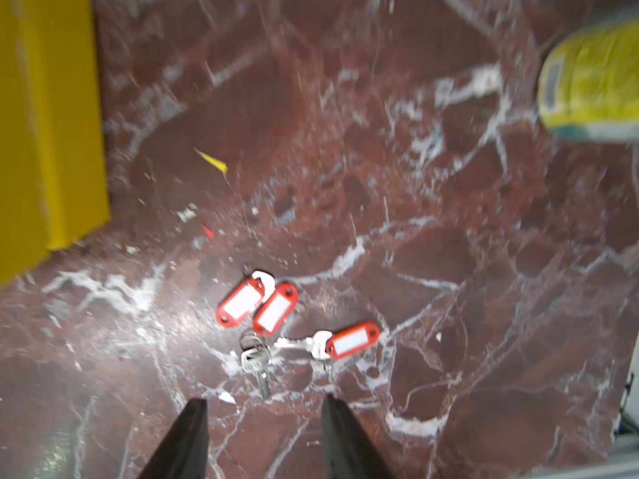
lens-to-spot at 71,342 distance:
22.1 centimeters
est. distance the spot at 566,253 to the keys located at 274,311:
25.9 centimeters
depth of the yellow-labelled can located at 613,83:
22.0 centimeters
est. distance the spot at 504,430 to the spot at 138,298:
38.2 centimeters
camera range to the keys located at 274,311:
25.5 centimeters
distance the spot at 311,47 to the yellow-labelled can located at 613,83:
18.2 centimeters
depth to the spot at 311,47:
21.2 centimeters
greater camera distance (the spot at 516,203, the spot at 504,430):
the spot at 504,430
